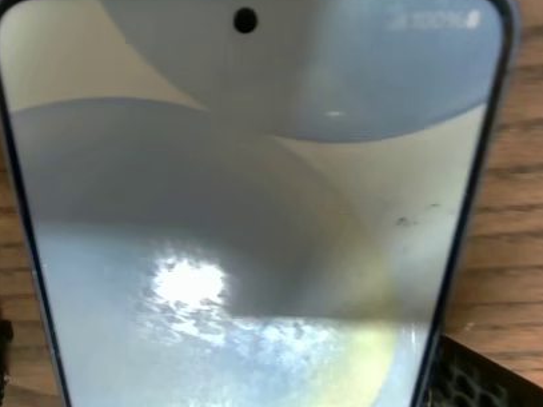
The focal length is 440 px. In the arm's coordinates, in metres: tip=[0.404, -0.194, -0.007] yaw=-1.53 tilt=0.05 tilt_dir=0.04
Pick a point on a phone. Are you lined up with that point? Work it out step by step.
Phone: pixel (247, 116)
Going straight down, the gripper lands at: (207, 353)
Gap right in the picture ≈ 0.005 m
Gap up in the picture ≈ 0.054 m
Picture right, in the arm's axes = (cos(yaw), sin(yaw)) = (cos(-1.53), sin(-1.53)) = (0.041, -0.999)
Picture up, in the arm's axes = (-sin(yaw), cos(yaw)) = (0.999, 0.041)
Move = gap right × picture right + gap up × picture up = 0.005 × (0.041, -0.999) + 0.054 × (0.999, 0.041) = (0.054, -0.003) m
New position = tip + move = (0.404, -0.194) + (0.054, -0.003) = (0.458, -0.197) m
Length of the move = √(0.054² + (-0.003)²) = 0.054 m
Lined up (within 0.02 m)? 0.054 ≥ 0.02, so no
